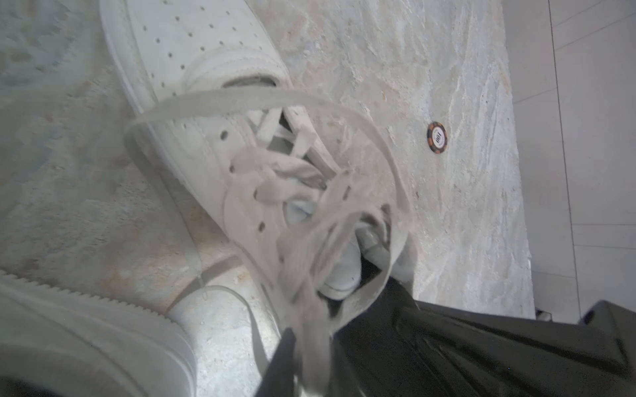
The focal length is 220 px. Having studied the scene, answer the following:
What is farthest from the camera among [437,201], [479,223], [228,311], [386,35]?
[479,223]

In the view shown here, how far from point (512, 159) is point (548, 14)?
24.1cm

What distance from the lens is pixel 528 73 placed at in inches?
16.69

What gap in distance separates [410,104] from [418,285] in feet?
0.694

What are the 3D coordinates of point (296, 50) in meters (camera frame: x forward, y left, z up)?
(0.201, 0.011, 0.134)

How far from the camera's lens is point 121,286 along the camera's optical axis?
14.1cm

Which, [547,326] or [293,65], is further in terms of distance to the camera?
[293,65]

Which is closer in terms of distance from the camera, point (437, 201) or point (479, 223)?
point (437, 201)

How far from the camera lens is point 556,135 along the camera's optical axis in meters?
0.412

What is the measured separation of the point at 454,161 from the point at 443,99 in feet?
0.273

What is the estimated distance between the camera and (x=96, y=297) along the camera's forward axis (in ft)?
0.434

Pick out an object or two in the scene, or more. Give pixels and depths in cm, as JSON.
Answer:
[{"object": "poker chip", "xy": [437, 137], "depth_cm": 29.9}]

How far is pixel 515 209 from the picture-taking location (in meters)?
0.415

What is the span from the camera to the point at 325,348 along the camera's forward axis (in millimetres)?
74

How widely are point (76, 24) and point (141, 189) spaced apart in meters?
0.097

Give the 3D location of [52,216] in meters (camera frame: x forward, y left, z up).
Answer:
(0.127, 0.146, -0.004)

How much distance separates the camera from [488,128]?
369 mm

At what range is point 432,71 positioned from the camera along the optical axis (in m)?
0.298
